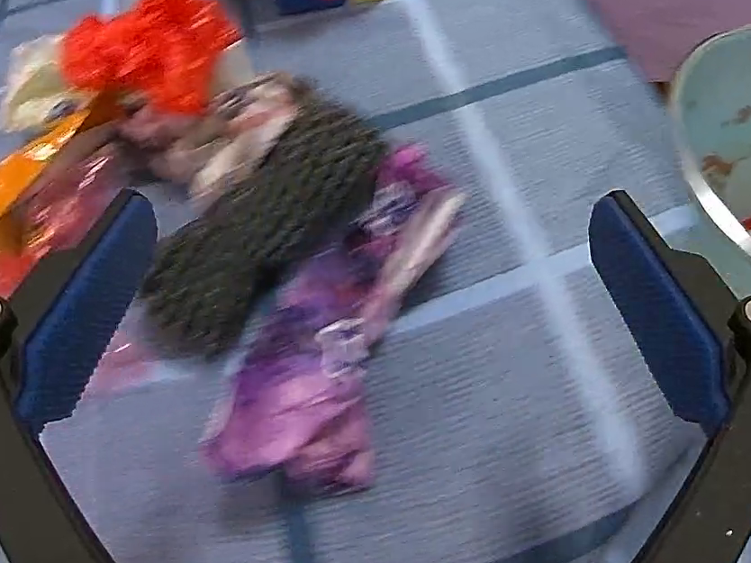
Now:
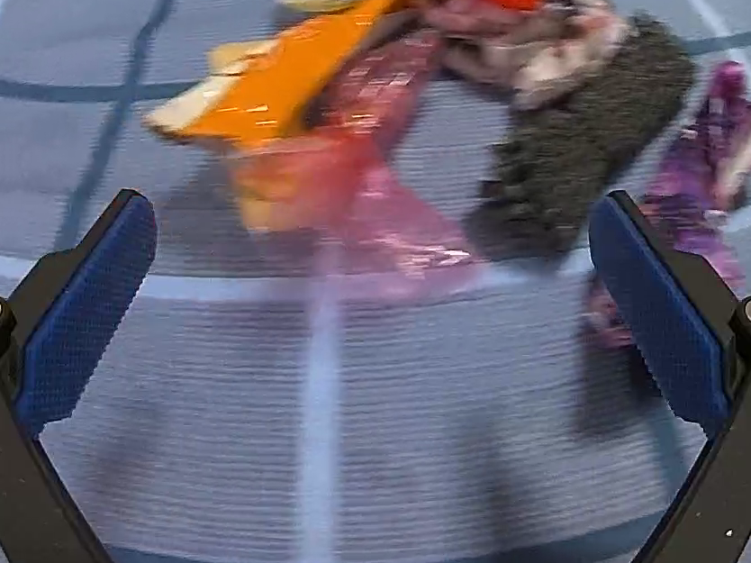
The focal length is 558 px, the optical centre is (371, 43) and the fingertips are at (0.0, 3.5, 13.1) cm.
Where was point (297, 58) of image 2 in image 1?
out of view
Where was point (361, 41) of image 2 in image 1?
[48, 166]
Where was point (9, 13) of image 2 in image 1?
out of view
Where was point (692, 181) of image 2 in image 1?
[316, 290]
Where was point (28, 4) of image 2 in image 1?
out of view
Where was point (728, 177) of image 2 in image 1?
[396, 274]
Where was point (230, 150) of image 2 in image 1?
out of view
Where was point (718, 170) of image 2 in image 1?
[380, 268]
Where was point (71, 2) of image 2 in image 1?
out of view
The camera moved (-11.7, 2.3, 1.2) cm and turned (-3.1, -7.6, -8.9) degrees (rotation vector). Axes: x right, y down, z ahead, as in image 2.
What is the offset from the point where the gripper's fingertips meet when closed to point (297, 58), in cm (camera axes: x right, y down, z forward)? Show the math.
Same point in image 1: out of view, so can't triangulate
Depth ≈ 20.6 cm
Right of the camera = (x - centre x) * depth / focal length = (297 - 371) * 20.6 / 558 = -2.7 cm
Down from the camera = (y - centre y) * depth / focal length = (58 - 43) * 20.6 / 558 = 0.6 cm
From the fingertips = (right, down, depth) - fingertips = (-2.7, 0.6, 20.6) - (0.0, 3.5, 13.1) = (-2.7, -2.9, 7.5) cm
Would closing now pinch that exact spot? no
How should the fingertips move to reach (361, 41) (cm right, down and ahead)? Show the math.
Same point in image 1: (48, 166)
Lens distortion: too large to triangulate
Depth ≈ 22.5 cm
Right of the camera = (x - centre x) * depth / focal length = (361 - 371) * 22.5 / 558 = -0.4 cm
Down from the camera = (y - centre y) * depth / focal length = (41 - 43) * 22.5 / 558 = -0.1 cm
From the fingertips = (right, down, depth) - fingertips = (-0.4, -0.1, 22.5) - (0.0, 3.5, 13.1) = (-0.4, -3.6, 9.4) cm
Would closing now pinch that exact spot? no
